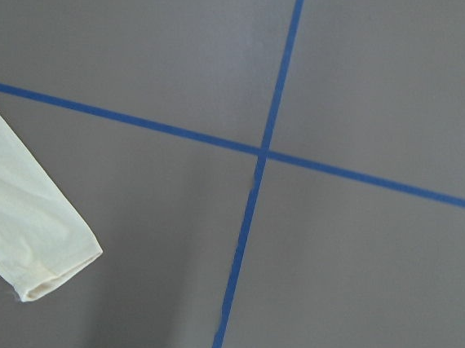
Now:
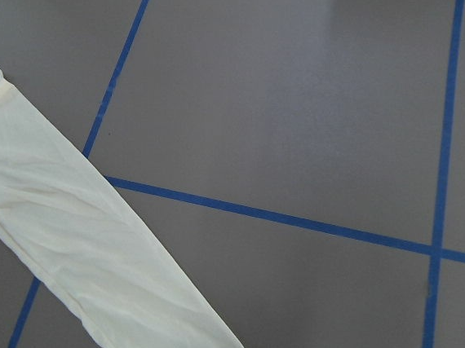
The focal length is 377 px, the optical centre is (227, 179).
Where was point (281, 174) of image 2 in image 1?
[139, 81]
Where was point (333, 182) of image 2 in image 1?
[184, 91]
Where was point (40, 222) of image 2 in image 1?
out of view
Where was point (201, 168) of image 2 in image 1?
[64, 72]
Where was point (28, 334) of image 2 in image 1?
out of view
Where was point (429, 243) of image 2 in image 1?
[259, 145]
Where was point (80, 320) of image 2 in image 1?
out of view
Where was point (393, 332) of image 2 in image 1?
[219, 217]
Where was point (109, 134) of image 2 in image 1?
out of view
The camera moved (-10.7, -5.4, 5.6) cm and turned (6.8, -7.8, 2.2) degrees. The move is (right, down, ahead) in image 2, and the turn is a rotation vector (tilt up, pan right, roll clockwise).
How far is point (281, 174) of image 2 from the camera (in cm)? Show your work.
Match in image 1: (139, 81)
Lens distortion: small
Corrected for the turn = (139, 81) rotated by (-6.8, 7.8, -2.2) degrees = (190, 132)
Disparity in x = 190 − 281 = -91 px
Pixels from centre = 190 − 227 = -37 px
Depth = (focal length × move right − pixels from centre × move ahead) ÷ disparity = (377 × (-10.7) − (-37) × 5.6) ÷ (-91) = (-4033.9 − (-207.2)) ÷ (-91) = -3826.7 ÷ (-91) = 42.1 cm
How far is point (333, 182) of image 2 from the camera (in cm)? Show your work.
Match in image 1: (184, 91)
Lens distortion: small
Corrected for the turn = (184, 91) rotated by (-6.8, 7.8, -2.2) degrees = (233, 138)
Disparity in x = 233 − 333 = -100 px
Pixels from centre = 233 − 227 = 6 px
Depth = (focal length × move right − pixels from centre × move ahead) ÷ disparity = (377 × (-10.7) − 6 × 5.6) ÷ (-100) = (-4033.9 − 33.6) ÷ (-100) = -4067.5 ÷ (-100) = 40.7 cm
